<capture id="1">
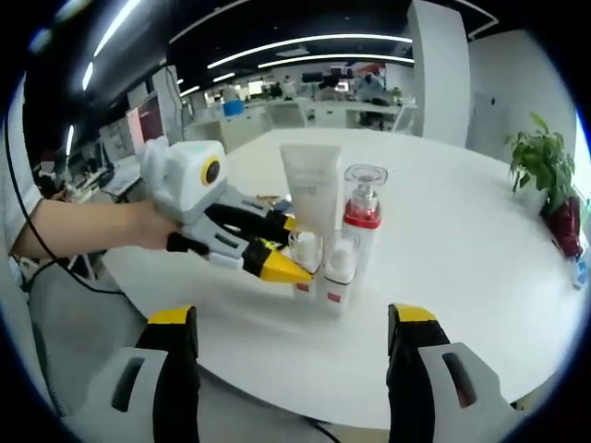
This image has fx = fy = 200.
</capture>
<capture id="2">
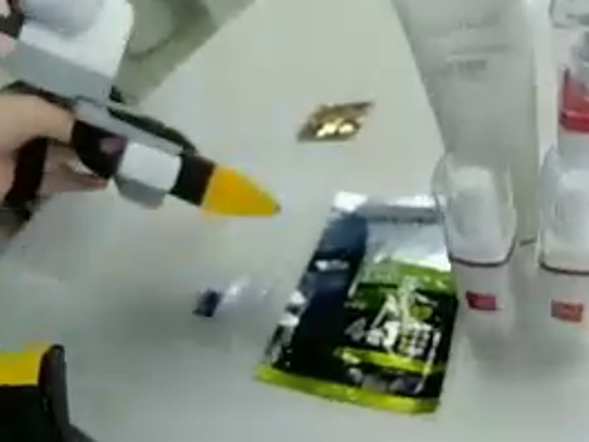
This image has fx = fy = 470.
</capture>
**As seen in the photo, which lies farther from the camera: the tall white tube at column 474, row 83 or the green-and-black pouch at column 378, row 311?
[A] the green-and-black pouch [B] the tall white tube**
[A] the green-and-black pouch

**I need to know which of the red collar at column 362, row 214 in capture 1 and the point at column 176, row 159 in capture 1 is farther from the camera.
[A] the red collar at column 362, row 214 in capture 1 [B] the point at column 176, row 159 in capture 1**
[A] the red collar at column 362, row 214 in capture 1

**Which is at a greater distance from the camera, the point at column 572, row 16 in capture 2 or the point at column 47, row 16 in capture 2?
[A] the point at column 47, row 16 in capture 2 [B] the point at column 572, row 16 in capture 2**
[A] the point at column 47, row 16 in capture 2

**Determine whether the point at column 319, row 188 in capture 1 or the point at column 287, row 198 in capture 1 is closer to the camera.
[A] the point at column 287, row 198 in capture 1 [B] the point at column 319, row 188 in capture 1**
[B] the point at column 319, row 188 in capture 1

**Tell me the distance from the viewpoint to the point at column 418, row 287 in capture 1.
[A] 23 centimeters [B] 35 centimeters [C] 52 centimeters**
[A] 23 centimeters

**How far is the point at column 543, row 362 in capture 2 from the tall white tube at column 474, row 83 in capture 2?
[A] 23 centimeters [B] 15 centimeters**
[B] 15 centimeters

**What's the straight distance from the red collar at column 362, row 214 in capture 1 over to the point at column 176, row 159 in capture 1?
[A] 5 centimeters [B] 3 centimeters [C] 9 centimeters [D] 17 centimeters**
[D] 17 centimeters

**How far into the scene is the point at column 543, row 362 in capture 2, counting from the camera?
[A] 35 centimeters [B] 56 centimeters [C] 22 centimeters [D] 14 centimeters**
[C] 22 centimeters

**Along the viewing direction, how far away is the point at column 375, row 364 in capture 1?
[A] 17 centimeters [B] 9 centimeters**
[A] 17 centimeters

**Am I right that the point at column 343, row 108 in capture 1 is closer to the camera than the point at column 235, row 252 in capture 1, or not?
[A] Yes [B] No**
[B] No

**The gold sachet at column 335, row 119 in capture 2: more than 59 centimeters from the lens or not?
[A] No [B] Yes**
[A] No

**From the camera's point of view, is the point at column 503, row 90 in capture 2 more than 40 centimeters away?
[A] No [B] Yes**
[A] No

